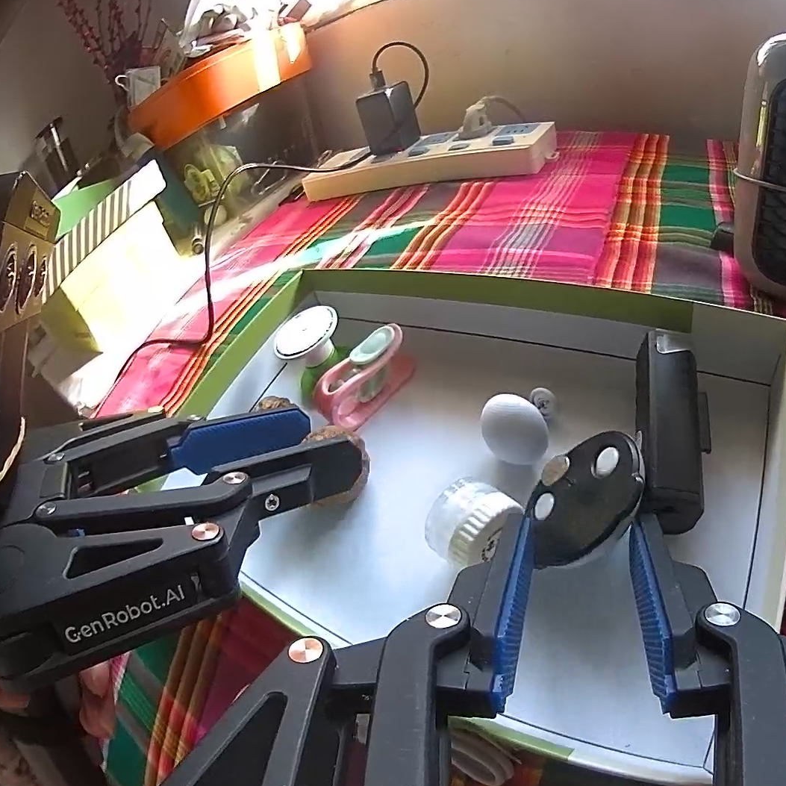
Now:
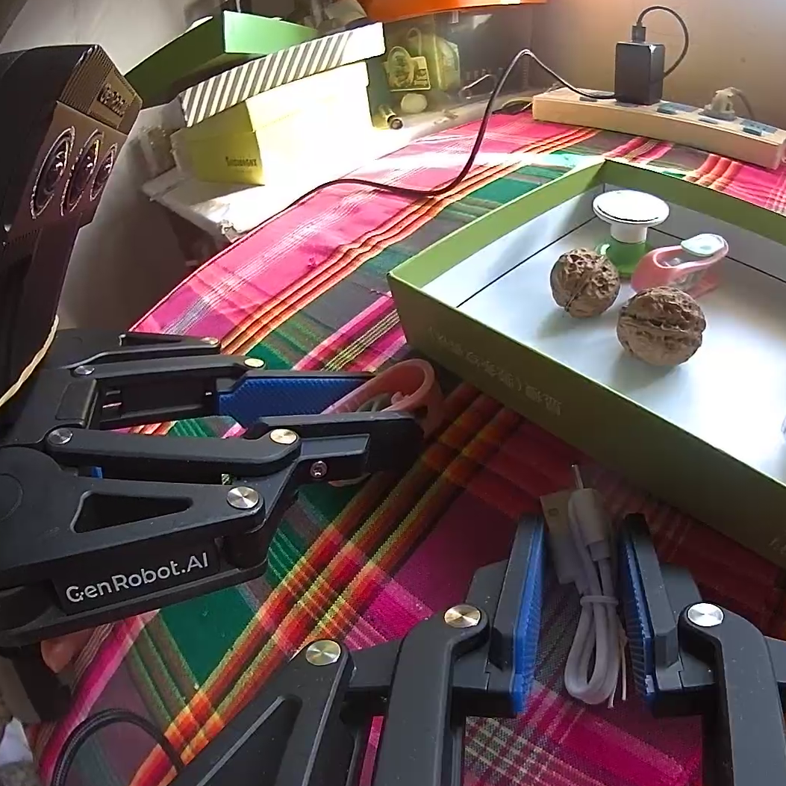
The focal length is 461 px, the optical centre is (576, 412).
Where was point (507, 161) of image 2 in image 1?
[268, 275]
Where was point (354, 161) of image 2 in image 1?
[160, 311]
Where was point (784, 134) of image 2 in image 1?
[544, 128]
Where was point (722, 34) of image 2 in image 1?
[478, 39]
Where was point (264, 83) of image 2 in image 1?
[70, 263]
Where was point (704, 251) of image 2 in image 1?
[369, 356]
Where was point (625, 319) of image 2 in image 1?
hidden
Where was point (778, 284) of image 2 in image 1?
[482, 344]
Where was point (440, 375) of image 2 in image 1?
hidden
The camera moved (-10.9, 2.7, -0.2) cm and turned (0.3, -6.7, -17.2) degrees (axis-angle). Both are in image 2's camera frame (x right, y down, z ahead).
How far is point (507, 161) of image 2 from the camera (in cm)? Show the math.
Match in image 1: (268, 275)
Lens distortion: too large to triangulate
Depth ≈ 31.7 cm
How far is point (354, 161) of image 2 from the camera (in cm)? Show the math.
Match in image 1: (160, 311)
Lens distortion: too large to triangulate
Depth ≈ 34.7 cm
